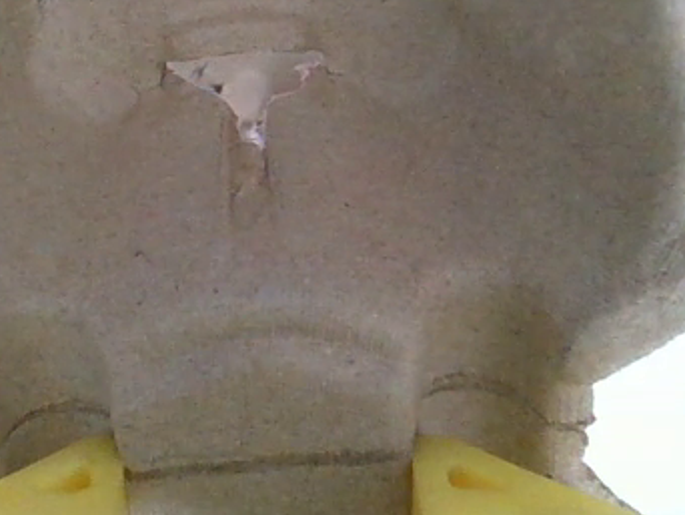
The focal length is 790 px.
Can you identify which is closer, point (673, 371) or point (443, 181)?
point (443, 181)

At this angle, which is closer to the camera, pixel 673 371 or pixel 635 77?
pixel 635 77

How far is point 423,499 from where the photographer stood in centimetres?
7.8

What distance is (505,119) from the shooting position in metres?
0.088

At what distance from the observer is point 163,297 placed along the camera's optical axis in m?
0.079

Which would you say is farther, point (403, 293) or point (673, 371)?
point (673, 371)

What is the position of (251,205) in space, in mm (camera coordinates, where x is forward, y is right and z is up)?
(85, -10, 6)

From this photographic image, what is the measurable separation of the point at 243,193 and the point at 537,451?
0.144 ft

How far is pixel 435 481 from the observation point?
0.269 feet

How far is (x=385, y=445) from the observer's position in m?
0.085

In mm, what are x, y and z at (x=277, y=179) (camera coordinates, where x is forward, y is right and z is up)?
(87, -7, 9)

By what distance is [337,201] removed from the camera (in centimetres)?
8.6

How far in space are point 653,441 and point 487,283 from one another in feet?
1.102

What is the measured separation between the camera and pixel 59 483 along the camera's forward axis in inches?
3.10

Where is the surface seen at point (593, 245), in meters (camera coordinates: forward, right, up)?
(0.082, 0.025, 0.001)

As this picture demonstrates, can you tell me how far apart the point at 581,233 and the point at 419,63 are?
0.027 meters

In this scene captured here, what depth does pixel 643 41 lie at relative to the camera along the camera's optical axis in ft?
0.234

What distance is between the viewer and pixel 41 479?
0.260 ft

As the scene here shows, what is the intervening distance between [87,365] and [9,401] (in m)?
0.011
